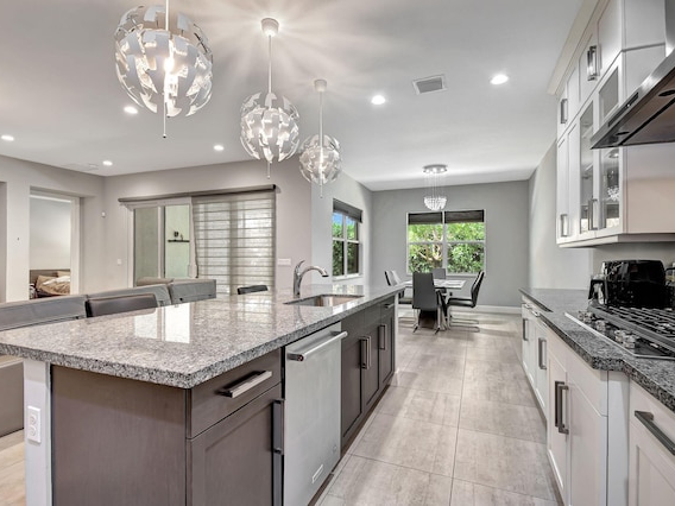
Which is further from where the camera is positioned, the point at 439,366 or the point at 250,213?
the point at 250,213

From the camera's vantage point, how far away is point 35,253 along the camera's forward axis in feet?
25.6

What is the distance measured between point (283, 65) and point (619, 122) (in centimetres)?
230

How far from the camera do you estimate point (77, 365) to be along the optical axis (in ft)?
3.45

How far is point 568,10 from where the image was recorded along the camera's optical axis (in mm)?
2085

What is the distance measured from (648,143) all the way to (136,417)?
235 cm

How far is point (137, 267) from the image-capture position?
670 cm

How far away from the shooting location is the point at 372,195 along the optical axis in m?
8.29

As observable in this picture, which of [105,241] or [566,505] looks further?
[105,241]

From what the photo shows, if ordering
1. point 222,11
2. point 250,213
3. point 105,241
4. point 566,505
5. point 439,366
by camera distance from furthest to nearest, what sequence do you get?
point 105,241 → point 250,213 → point 439,366 → point 222,11 → point 566,505

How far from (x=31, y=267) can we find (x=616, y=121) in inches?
397

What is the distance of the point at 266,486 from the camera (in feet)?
4.28

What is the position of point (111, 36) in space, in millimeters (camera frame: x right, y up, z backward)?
(-1558, 1495, -2438)

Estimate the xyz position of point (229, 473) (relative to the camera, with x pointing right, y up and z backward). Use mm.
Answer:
(-338, -695, -1104)

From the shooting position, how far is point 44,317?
8.07 feet

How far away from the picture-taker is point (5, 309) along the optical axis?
2244 millimetres

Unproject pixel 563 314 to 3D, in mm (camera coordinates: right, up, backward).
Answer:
(1236, -334, -1866)

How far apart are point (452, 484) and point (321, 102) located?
3177 mm

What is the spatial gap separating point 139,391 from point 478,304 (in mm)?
7399

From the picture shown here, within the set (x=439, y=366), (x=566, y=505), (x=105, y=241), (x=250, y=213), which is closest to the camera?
(x=566, y=505)

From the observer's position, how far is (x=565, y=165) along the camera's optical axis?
8.85 feet

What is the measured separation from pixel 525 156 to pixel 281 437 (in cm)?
551
